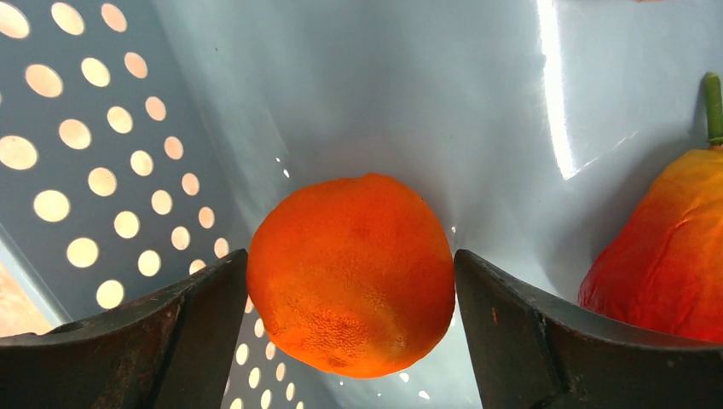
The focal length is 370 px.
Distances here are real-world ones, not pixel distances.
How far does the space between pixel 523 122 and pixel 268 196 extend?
107 mm

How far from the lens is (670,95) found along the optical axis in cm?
11.4

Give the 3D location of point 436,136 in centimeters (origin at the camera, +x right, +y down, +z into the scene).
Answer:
(2.8, -2.6, 13.6)

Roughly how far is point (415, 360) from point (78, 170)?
0.12 m

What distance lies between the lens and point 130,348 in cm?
7.0

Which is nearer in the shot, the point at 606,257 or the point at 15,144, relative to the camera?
the point at 15,144

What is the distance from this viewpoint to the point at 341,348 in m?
0.12

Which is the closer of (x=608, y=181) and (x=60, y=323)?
(x=60, y=323)

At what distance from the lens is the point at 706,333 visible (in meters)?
0.09

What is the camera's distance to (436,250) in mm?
127

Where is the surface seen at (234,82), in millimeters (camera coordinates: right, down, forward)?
(-49, -48, 142)

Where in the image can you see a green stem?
(714, 109)

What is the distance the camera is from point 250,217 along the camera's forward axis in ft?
0.56

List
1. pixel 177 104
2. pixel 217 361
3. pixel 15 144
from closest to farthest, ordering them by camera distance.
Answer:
pixel 15 144, pixel 217 361, pixel 177 104

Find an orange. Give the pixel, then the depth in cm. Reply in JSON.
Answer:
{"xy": [354, 273], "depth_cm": 11.6}

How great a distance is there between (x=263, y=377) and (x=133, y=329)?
0.376 ft

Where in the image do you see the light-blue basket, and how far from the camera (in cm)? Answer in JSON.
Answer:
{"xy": [127, 127], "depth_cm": 11.9}

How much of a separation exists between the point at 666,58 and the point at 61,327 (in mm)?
172

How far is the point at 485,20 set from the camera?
115mm

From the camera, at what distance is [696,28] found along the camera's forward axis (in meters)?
0.10
